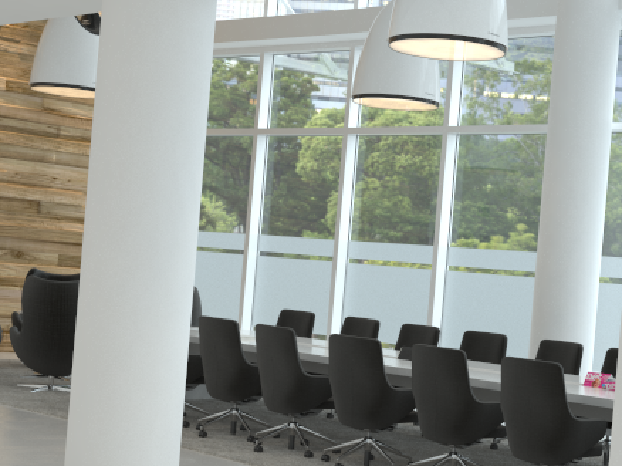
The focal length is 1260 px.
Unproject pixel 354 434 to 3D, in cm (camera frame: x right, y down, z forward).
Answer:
(38, 175, 1092)

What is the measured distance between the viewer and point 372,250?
15.5m

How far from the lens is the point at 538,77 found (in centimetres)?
1401

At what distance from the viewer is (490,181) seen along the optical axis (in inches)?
566

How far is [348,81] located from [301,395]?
714cm

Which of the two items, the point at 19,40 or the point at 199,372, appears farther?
the point at 19,40

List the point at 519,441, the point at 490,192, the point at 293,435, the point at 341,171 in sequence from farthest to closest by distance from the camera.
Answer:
the point at 341,171 > the point at 490,192 > the point at 293,435 > the point at 519,441

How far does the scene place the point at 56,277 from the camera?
1526 centimetres

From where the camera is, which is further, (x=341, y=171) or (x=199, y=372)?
(x=341, y=171)

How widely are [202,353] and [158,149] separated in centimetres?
341

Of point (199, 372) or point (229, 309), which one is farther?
point (229, 309)

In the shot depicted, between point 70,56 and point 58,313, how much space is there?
9.45ft

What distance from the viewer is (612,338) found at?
1303cm

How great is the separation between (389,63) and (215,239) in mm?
6089

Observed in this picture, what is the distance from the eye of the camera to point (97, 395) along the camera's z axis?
7.18 meters

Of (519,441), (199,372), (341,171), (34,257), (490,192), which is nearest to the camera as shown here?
(519,441)

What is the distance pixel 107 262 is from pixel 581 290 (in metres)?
6.57

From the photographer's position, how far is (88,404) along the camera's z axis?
7202 mm

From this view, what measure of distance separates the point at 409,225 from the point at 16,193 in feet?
17.0

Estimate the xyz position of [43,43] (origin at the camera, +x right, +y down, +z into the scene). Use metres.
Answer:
(-2.81, -1.99, 13.56)

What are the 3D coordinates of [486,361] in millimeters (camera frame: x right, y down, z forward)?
(1587, 1163, 11283)

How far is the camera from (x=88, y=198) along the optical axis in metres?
7.36

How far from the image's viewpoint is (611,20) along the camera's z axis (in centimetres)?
1261
